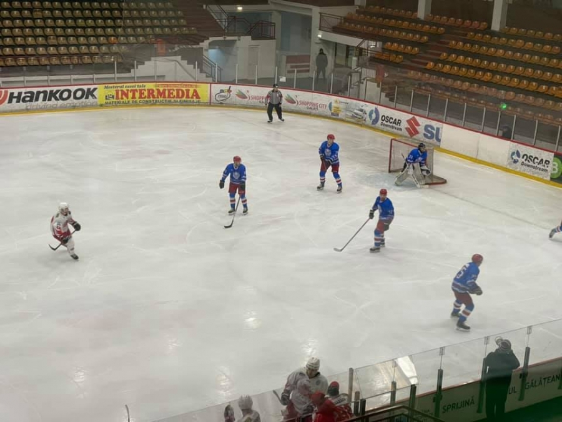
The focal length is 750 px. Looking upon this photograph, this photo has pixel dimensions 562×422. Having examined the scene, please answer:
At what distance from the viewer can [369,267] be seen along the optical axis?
12.7m

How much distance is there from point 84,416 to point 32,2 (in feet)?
73.7

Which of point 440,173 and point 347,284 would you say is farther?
point 440,173

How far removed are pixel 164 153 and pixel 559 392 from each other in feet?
41.0

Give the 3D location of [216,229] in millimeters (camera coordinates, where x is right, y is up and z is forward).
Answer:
(-1202, -352, 14078)

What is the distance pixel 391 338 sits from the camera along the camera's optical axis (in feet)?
34.0

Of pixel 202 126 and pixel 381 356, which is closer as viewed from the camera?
pixel 381 356

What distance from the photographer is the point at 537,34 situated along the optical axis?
983 inches

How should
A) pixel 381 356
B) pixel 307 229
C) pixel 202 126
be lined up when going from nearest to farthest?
pixel 381 356 < pixel 307 229 < pixel 202 126

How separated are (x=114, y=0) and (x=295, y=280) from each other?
20641 millimetres

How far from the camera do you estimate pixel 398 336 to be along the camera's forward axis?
10.4 meters

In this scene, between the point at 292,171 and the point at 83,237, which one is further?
the point at 292,171

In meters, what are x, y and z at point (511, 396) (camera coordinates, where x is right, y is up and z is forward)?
(2.51, -2.02, 8.17)

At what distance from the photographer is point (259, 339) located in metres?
10.2

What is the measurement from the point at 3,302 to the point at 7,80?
13374mm

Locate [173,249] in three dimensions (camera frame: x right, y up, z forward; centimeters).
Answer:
(-188, -68, 1310)

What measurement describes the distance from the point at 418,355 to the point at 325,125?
1577 centimetres

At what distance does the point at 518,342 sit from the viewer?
815cm

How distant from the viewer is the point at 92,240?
13.4 m

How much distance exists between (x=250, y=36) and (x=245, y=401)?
24474 millimetres

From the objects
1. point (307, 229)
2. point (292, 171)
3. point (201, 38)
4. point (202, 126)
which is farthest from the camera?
point (201, 38)

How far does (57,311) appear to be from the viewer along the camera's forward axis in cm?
1078

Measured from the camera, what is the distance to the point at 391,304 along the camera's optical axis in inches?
448
